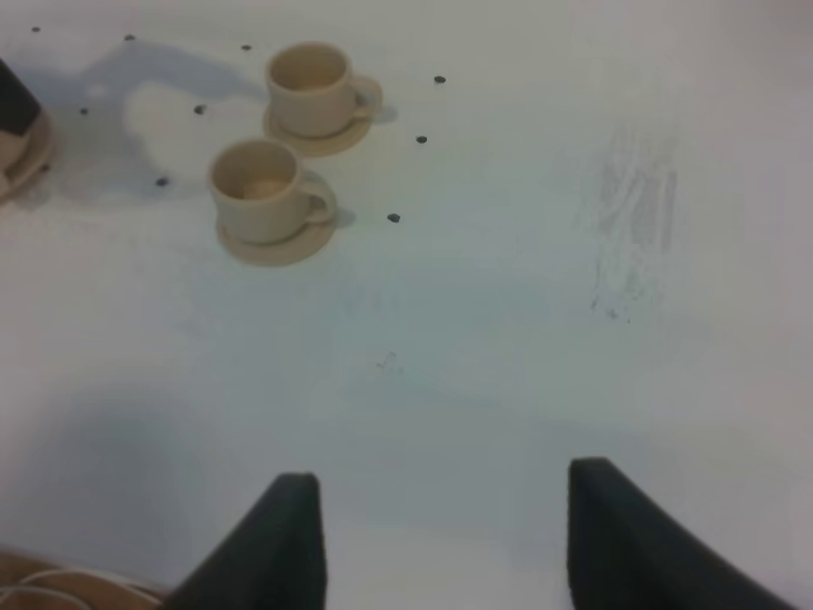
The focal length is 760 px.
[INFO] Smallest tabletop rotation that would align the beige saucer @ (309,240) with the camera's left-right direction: 4 deg
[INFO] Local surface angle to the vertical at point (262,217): 0 deg
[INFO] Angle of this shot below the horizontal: 53 deg
